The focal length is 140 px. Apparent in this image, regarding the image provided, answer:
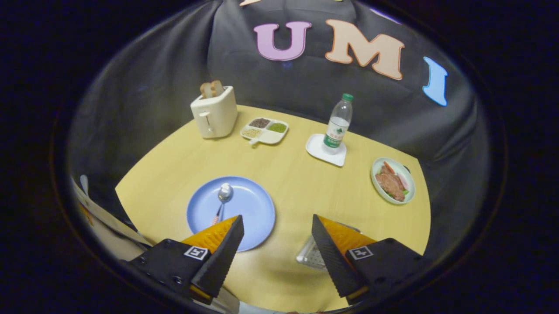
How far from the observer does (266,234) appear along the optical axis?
253 mm

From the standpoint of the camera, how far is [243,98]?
785 mm

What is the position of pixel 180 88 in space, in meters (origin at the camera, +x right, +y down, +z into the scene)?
(-0.627, -0.521, 0.585)

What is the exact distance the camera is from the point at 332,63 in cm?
43.2

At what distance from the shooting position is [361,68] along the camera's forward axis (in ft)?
1.279

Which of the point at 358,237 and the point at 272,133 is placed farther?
the point at 272,133

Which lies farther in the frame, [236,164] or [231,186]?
[236,164]

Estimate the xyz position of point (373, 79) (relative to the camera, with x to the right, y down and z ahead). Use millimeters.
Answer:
(378, -401, 403)

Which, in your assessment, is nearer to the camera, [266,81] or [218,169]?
[218,169]

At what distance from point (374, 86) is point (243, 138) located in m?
0.605

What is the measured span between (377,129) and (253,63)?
0.744 meters

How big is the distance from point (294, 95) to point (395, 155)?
0.586 m

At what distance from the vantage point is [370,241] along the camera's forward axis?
77 mm

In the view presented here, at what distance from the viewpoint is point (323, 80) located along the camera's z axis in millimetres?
523

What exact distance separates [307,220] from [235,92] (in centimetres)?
88.9

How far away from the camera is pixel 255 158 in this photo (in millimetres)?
446

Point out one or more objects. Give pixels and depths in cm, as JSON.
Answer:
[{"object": "spoon", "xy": [223, 196], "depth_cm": 32.6}, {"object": "table", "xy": [288, 183], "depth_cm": 38.6}, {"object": "bottle", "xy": [338, 124], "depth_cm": 38.2}, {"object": "toaster", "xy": [214, 116], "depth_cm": 42.4}, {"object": "plate", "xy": [253, 209], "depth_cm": 31.6}]

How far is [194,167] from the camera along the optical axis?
0.404 metres
